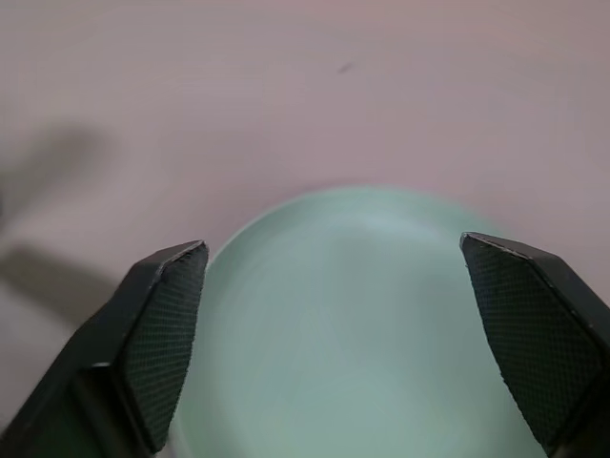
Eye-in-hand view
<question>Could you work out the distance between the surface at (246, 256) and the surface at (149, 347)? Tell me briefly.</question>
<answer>Approximately 16 centimeters.</answer>
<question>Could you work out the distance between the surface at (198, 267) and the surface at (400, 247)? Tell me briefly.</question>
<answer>Approximately 17 centimeters.</answer>
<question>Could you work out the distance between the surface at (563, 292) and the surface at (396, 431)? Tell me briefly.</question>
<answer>Approximately 14 centimeters.</answer>
